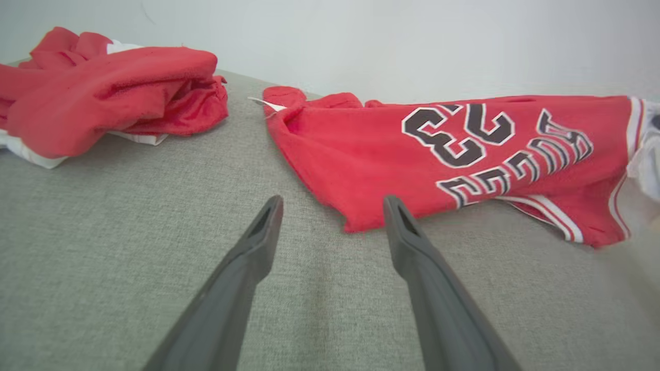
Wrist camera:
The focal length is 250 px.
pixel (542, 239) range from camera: 242 millimeters
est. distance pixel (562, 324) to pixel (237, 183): 267 millimeters
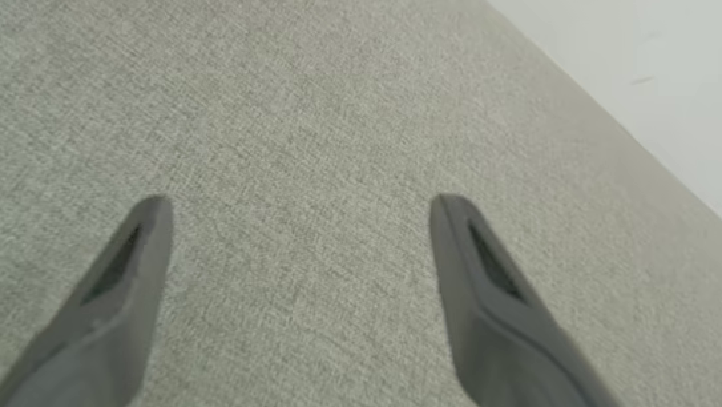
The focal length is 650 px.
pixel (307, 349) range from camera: 169 millimeters
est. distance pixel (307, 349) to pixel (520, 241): 113 millimeters
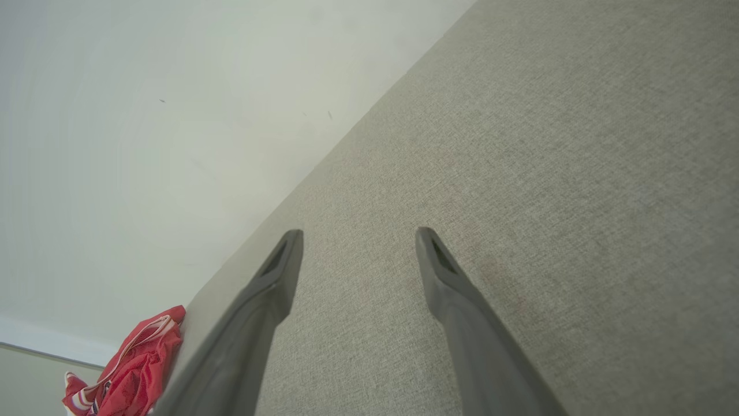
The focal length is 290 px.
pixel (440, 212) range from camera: 183 millimeters
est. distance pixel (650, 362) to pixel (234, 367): 131 millimeters
